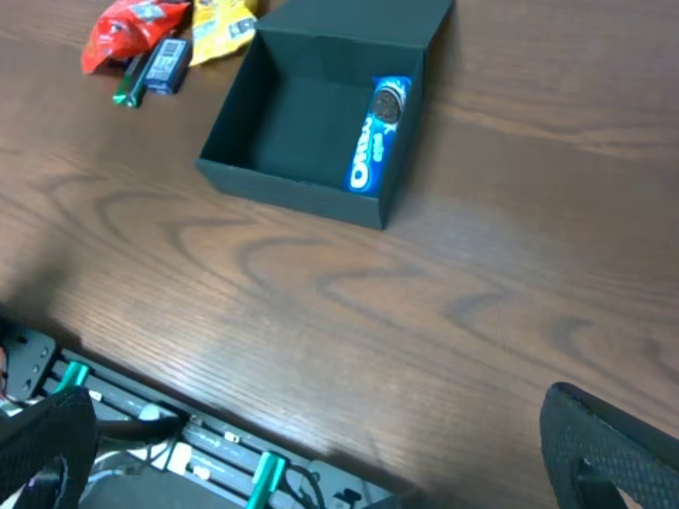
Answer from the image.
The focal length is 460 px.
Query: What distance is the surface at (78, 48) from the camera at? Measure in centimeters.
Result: about 66.3 cm
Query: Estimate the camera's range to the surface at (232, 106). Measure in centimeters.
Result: about 51.3 cm
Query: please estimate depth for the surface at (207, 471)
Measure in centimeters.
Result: about 42.5 cm
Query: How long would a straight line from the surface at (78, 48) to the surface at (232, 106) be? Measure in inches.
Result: about 13.5 in
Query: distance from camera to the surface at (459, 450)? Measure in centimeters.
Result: about 41.9 cm
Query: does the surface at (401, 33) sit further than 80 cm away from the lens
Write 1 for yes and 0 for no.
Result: 0
